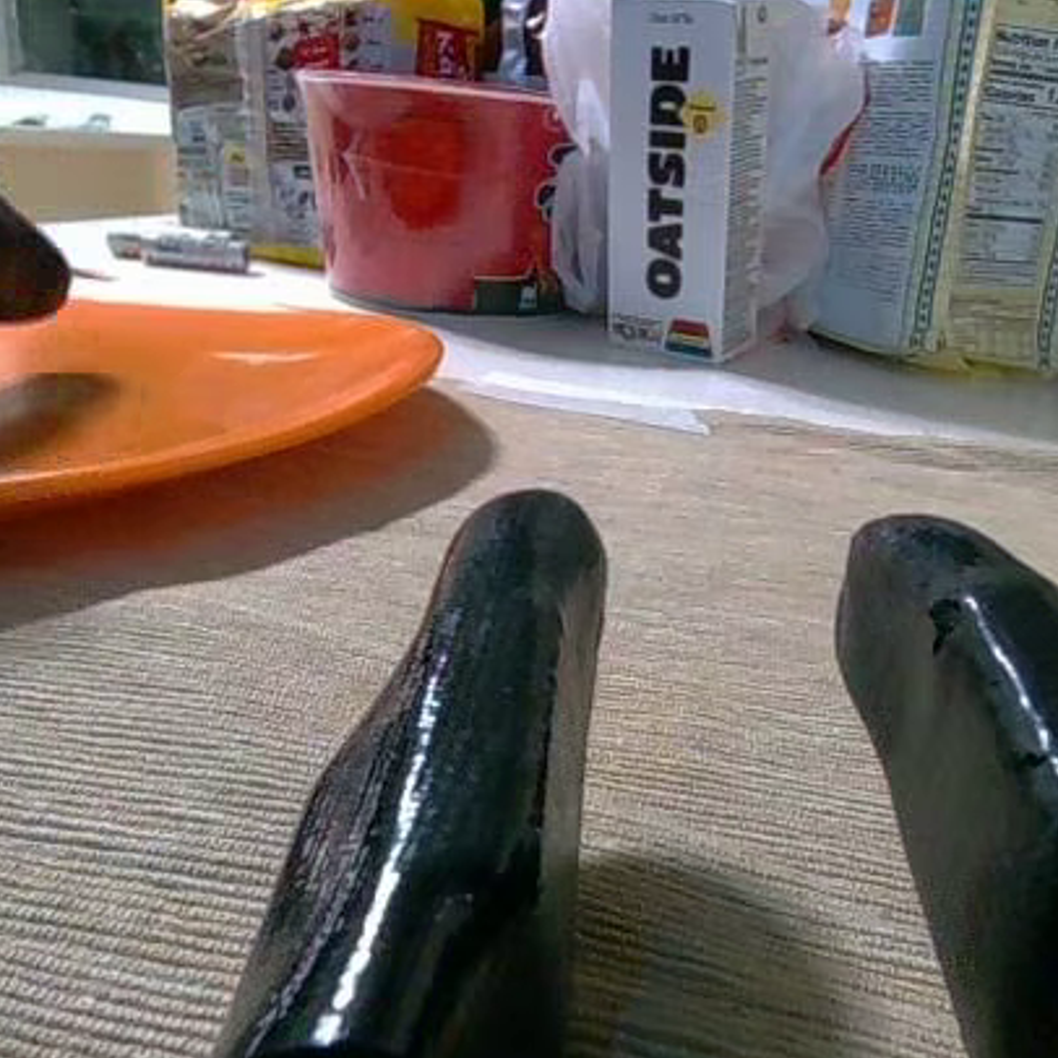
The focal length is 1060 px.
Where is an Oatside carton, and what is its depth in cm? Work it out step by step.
Position in the image: (689, 53)
Edge pixels: (611, 175), (762, 179)
Span in the image = sqrt((762 - 611)^2 + (179 - 175)^2) = 151 px
True span: about 5.2 cm
Depth = focal length * true span / span in the image = 1060 * 5.2 / 151 = 36.5 cm
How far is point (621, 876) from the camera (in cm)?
10.0
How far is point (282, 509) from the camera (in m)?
0.186
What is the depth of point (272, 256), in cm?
52.3
